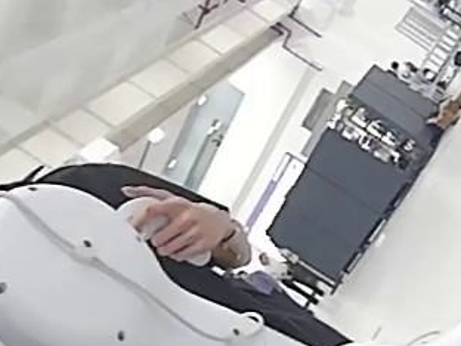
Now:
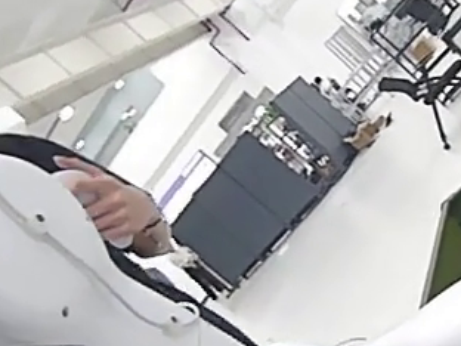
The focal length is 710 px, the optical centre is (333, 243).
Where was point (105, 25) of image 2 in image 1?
[181, 45]
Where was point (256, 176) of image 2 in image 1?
[344, 170]
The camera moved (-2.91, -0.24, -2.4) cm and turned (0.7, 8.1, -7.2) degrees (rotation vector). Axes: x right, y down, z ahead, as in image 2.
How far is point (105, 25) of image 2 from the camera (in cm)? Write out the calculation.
Match in image 1: (181, 45)
Lens distortion: small
Without the rotation = (181, 45) rotated by (-0.7, -8.1, 7.2) degrees = (100, 22)
Parallax in x = 100 - 105 = -5 px, too small to triangulate
Estimated depth ≈ 677.1 cm
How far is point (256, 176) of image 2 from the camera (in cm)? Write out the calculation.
Match in image 1: (344, 170)
Lens distortion: small
Without the rotation = (344, 170) rotated by (-0.7, -8.1, 7.2) degrees = (252, 174)
Parallax in x = 252 - 256 = -4 px, too small to triangulate
Estimated depth ≈ 544.6 cm
